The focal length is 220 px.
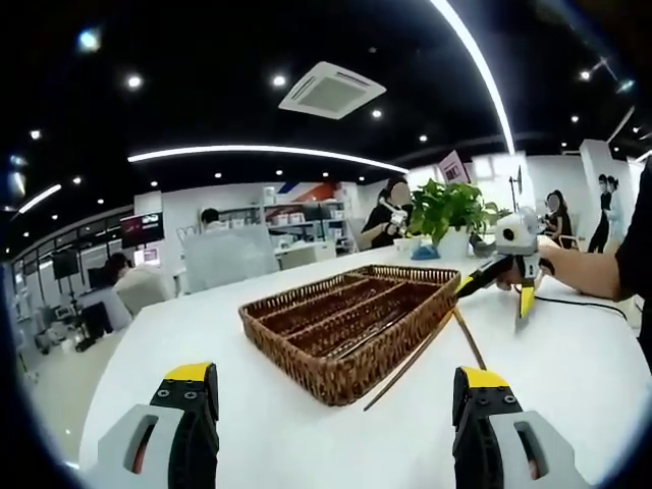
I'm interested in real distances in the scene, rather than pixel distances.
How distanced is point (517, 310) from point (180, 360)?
1.805 feet

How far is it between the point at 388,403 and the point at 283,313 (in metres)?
0.213

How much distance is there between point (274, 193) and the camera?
5.230m

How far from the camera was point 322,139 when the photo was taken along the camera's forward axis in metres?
3.520

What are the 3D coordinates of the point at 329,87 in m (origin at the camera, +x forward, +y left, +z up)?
(1.715, 0.100, 1.897)

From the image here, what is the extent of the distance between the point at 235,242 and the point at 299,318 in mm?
806

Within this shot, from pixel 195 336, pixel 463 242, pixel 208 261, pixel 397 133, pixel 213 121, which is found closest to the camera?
pixel 195 336

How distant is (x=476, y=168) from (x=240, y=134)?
4.894 metres

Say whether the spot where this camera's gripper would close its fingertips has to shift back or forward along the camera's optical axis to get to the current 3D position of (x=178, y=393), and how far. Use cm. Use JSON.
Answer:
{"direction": "back", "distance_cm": 6.4}

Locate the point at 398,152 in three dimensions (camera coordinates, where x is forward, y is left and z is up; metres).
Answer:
(4.317, -1.367, 2.585)

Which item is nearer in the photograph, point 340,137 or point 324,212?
point 340,137

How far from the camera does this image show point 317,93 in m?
1.811

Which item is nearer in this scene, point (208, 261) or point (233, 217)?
point (208, 261)

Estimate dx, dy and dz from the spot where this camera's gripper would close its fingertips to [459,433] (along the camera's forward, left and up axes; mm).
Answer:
(-68, -51, -16)

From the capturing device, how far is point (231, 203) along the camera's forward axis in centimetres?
471.0

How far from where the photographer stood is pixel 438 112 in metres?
2.581

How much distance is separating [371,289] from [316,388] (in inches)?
11.30

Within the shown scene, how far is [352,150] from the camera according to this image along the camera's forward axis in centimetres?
415.5

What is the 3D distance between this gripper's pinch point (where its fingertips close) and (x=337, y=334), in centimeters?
16.1

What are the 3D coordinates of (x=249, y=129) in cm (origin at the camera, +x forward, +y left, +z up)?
(270.8, 142.1, 214.5)

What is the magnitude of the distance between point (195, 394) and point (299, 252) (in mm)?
3337

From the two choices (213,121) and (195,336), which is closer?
(195,336)

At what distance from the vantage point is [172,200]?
378.2 centimetres

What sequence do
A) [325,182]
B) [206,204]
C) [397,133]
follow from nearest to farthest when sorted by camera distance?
[397,133], [206,204], [325,182]

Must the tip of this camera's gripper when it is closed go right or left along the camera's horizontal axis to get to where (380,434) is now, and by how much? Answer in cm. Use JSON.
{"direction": "right", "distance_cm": 3.4}

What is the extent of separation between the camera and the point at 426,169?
4745 millimetres

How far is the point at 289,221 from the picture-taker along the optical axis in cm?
528.0
